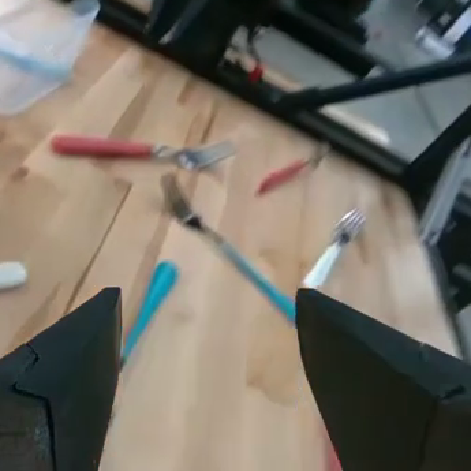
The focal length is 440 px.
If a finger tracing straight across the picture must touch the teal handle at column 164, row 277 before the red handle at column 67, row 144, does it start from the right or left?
Right.
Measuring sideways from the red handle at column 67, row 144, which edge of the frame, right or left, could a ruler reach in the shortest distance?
Left.
